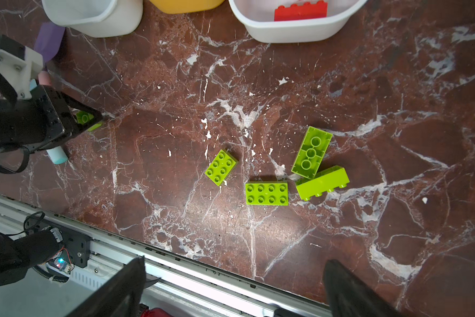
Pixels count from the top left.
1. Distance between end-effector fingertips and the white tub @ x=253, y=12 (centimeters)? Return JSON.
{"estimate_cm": 31.7}
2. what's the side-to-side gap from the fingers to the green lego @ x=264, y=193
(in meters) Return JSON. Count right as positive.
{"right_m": 0.053}
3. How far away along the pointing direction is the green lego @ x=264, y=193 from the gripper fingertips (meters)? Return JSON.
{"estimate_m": 0.165}
